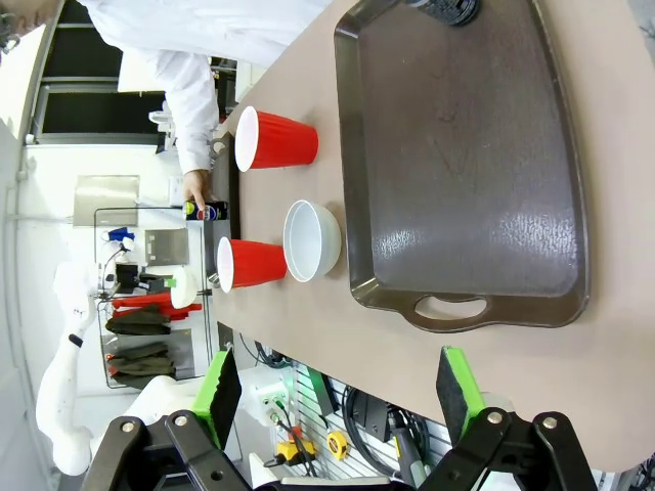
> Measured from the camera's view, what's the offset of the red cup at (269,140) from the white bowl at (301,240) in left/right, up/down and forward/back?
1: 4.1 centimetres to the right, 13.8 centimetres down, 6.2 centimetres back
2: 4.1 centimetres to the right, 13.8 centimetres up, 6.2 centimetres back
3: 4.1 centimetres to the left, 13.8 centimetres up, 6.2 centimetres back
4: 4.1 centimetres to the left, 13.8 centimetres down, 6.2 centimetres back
3
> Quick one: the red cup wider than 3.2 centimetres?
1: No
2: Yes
2
